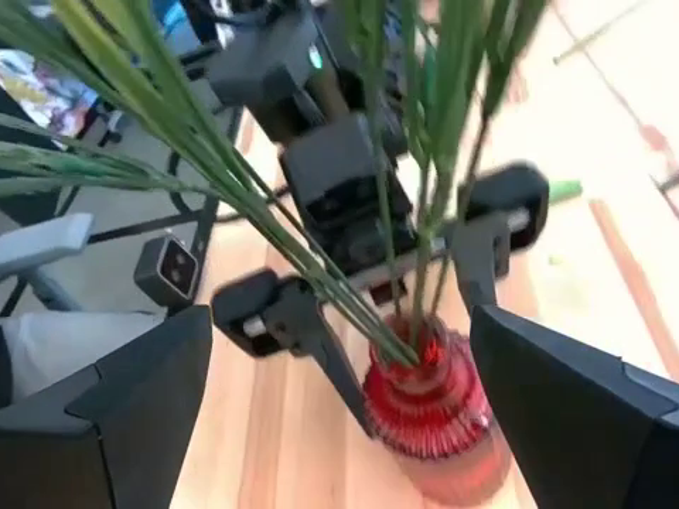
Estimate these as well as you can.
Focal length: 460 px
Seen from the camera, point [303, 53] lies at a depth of 0.232 m.
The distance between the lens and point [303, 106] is 0.249 m.
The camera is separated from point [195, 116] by 0.092 m.
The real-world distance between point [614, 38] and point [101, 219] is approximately 2.186 m.
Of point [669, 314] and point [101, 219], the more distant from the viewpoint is point [101, 219].
